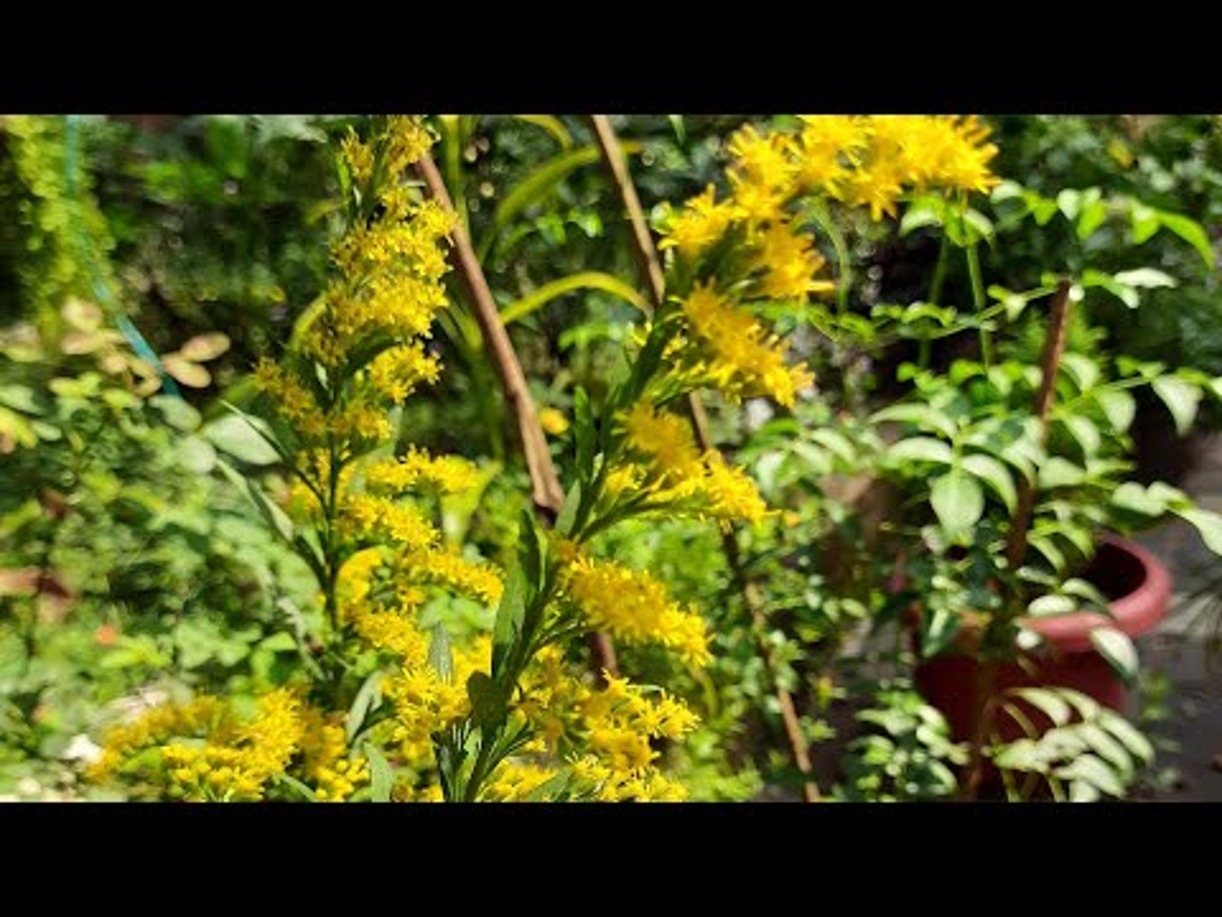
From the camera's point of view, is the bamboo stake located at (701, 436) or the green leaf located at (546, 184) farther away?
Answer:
The green leaf
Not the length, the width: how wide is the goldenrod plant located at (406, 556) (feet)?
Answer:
Approximately 0.8 feet
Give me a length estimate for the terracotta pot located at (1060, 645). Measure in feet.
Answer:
Approximately 0.7 feet
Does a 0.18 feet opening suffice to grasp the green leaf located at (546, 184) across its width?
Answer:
Yes
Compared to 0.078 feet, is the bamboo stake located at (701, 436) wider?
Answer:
No
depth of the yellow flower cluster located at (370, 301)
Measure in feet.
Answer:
Approximately 3.2 feet
